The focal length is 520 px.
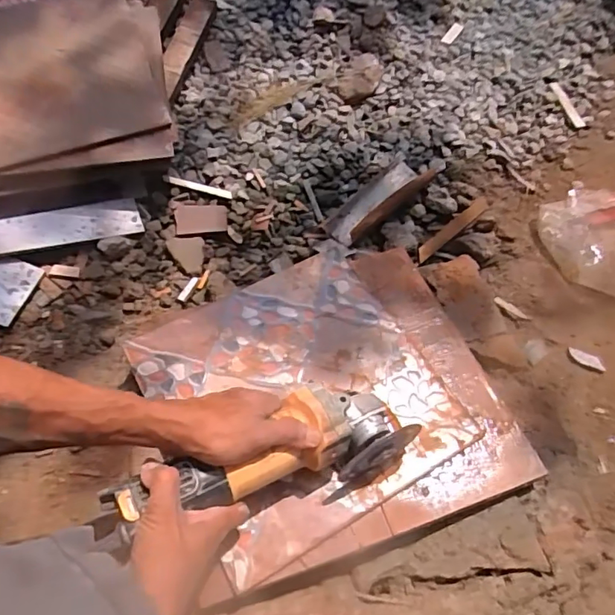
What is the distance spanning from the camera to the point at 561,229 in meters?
0.839

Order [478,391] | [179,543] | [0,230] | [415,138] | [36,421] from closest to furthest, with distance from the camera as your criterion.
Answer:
[36,421] < [179,543] < [478,391] < [0,230] < [415,138]

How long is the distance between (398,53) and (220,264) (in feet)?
1.920

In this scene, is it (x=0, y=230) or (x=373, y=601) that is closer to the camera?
(x=373, y=601)

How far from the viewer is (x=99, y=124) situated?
2.490 feet

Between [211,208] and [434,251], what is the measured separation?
1.197 feet

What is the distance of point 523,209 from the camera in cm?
89.8

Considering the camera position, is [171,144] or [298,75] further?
[298,75]

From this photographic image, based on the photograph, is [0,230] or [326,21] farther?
[326,21]

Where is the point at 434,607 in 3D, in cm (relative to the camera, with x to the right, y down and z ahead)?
(12.8, 30.3, 52.2)

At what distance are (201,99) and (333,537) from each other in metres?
0.767

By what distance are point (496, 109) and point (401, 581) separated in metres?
0.859

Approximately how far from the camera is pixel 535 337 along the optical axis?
2.468ft

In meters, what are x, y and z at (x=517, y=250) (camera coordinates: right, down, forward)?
(0.343, -0.093, 0.849)

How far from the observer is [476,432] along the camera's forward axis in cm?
56.5

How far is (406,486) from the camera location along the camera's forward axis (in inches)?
20.98

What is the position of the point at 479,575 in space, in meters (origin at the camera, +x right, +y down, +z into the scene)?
(0.179, 0.279, 0.539)

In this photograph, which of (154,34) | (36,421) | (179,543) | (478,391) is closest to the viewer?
(36,421)

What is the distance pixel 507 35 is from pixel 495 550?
104.8cm

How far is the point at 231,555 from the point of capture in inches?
19.40

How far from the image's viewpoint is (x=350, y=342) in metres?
0.620

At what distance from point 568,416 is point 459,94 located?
0.646m

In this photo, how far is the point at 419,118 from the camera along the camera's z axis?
0.976m
